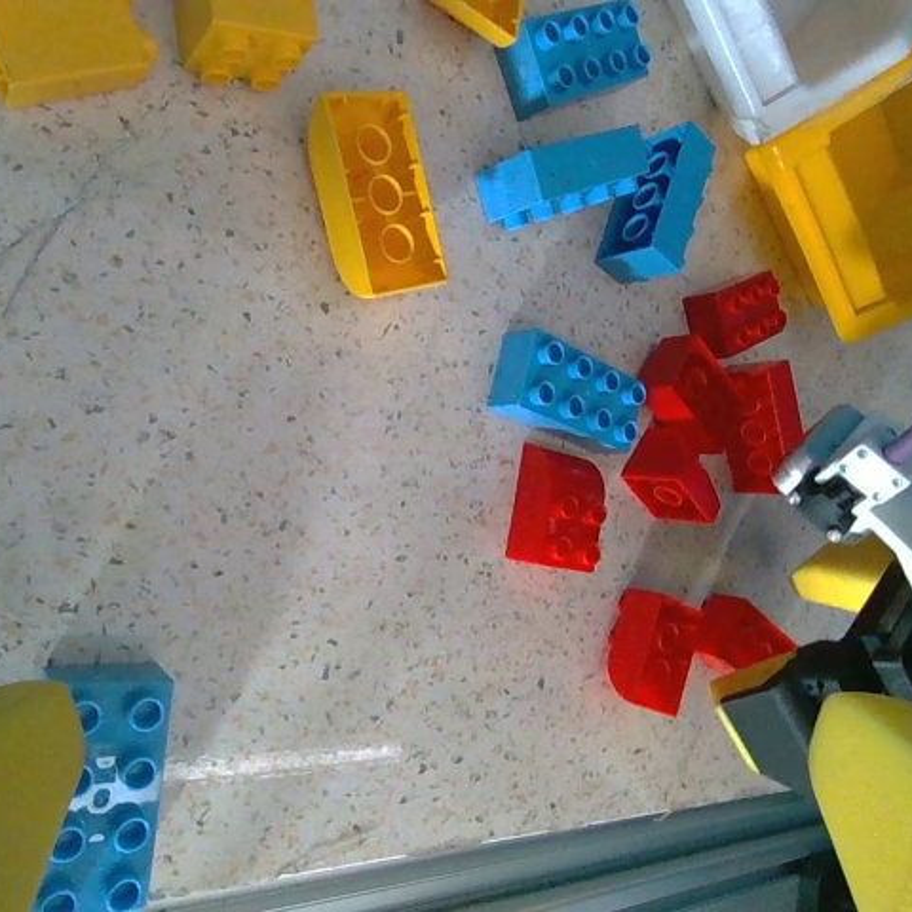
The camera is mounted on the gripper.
Nudging the blue lego @ (650,227) so it sits further from the image's vertical centre line means moving it which way, right or left? Return JSON.
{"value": "right"}

Which way does the blue lego @ (650,227) travel if it's shoved inward, toward the photo's middle, right or left? Return JSON.
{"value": "left"}

A graduated filter darkens the photo progressively toward its bottom edge. Which of the light blue brick @ (570,56) or the blue lego @ (650,227) gets darkened more? Return JSON.
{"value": "the blue lego"}

